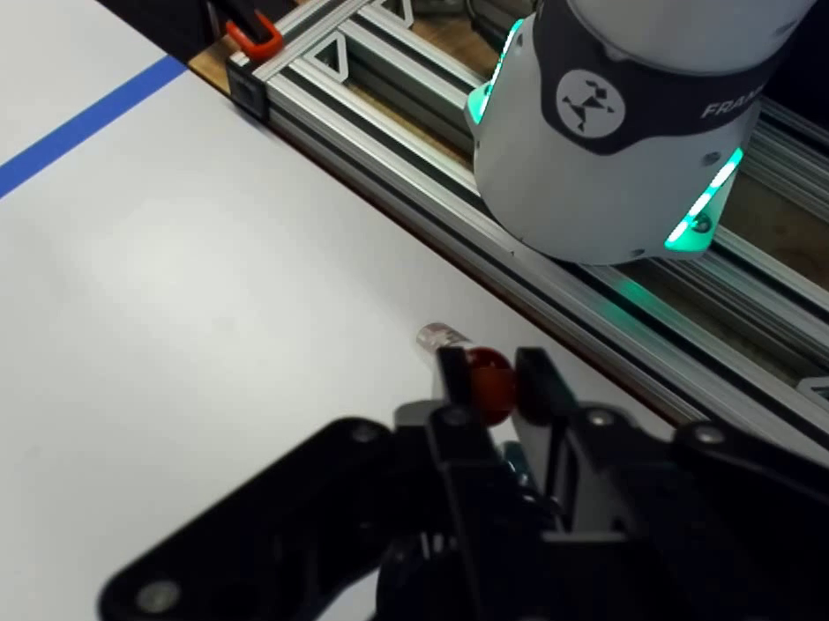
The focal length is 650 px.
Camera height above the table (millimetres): 383
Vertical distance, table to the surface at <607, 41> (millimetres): 184
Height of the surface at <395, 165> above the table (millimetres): 32
